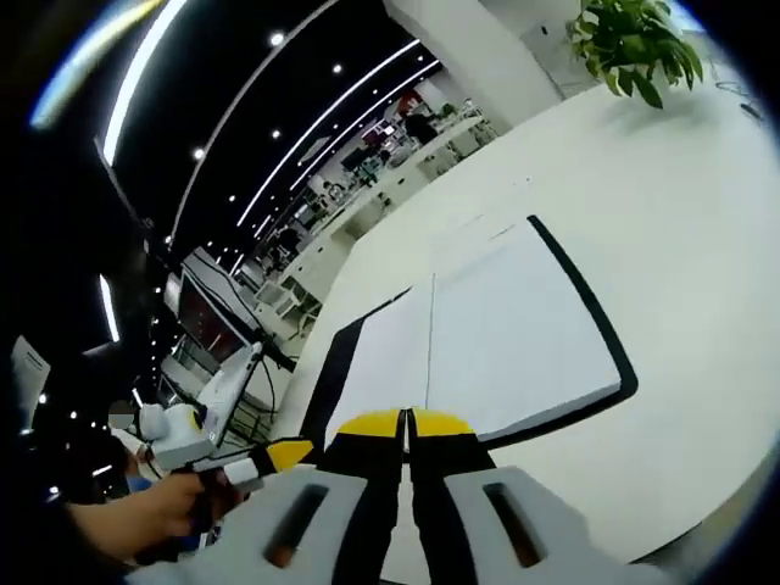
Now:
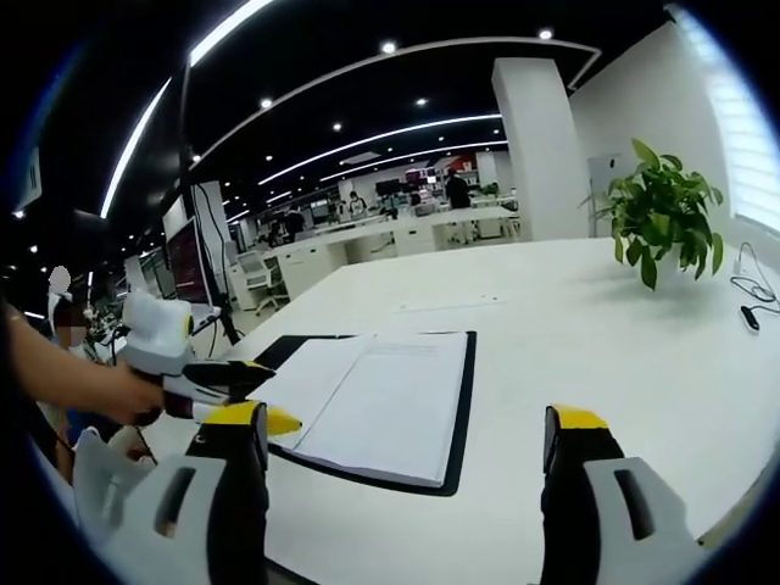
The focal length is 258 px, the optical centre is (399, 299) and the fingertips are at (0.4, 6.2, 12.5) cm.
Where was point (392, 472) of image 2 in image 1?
[561, 402]
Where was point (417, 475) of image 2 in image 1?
[591, 390]
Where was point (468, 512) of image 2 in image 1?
[665, 396]
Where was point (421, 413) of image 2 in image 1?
[543, 316]
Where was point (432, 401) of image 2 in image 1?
[545, 297]
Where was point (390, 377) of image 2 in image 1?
[480, 301]
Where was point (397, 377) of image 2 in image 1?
[488, 296]
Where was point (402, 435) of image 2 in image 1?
[542, 352]
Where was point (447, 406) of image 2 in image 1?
[565, 292]
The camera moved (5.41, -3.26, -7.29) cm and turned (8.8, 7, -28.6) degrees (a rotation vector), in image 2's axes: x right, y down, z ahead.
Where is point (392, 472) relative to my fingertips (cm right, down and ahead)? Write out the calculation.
In image 1: (561, 402)
Lens distortion: too large to triangulate
Depth ≈ 22.3 cm
Right of the camera ≈ -0.8 cm
Down from the camera ≈ 17.9 cm
Offset = (right, down, depth) − fingertips = (-0.8, 17.9, 22.3) − (0.4, 6.2, 12.5) = (-1.2, 11.7, 9.8) cm
If I closed now, would that point be between the fingertips? no
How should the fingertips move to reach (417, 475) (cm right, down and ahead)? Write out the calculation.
In image 1: (591, 390)
Lens distortion: too large to triangulate
Depth ≈ 21.4 cm
Right of the camera ≈ 1.7 cm
Down from the camera ≈ 17.7 cm
Offset = (right, down, depth) − fingertips = (1.7, 17.7, 21.4) − (0.4, 6.2, 12.5) = (1.3, 11.5, 8.9) cm
If I closed now, would that point be between the fingertips? no
